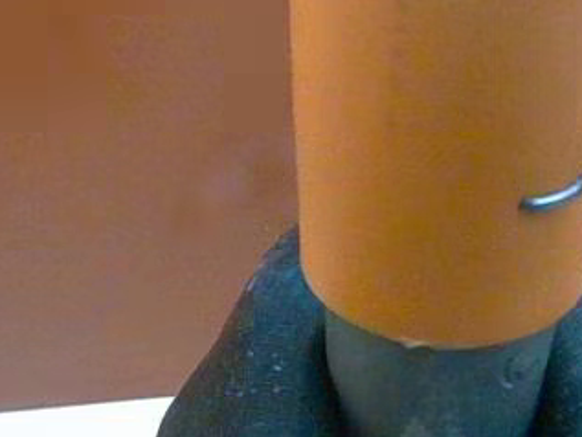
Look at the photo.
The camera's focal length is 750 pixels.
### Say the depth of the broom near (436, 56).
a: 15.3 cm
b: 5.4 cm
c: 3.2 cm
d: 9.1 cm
b

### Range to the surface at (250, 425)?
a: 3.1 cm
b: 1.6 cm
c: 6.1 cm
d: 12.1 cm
c

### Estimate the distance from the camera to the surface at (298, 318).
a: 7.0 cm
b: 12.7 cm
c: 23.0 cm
a

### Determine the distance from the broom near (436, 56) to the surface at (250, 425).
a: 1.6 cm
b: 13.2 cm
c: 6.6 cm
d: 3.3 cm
d

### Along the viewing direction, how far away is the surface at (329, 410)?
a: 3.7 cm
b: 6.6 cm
b

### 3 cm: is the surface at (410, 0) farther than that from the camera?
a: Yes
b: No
a

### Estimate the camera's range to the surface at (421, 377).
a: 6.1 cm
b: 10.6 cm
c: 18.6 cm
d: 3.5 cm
a

